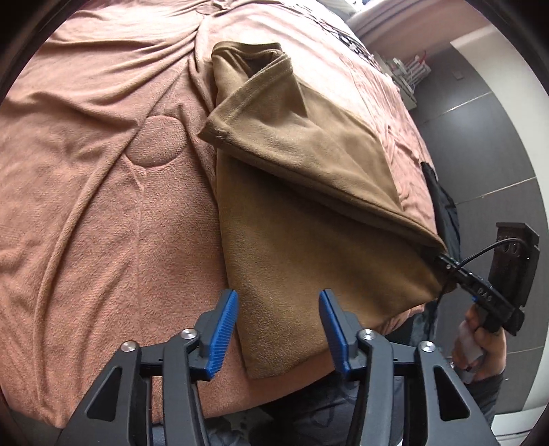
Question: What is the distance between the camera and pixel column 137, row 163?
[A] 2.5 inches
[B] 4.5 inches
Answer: B

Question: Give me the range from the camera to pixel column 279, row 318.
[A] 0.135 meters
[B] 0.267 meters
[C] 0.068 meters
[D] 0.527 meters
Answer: A

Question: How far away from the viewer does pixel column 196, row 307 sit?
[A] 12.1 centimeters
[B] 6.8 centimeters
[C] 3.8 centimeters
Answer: A

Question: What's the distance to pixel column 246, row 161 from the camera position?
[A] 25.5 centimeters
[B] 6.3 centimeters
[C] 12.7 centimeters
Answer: C

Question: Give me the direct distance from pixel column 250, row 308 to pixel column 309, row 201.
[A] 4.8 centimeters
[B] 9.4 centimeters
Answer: B

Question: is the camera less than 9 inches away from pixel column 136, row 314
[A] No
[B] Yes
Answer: B

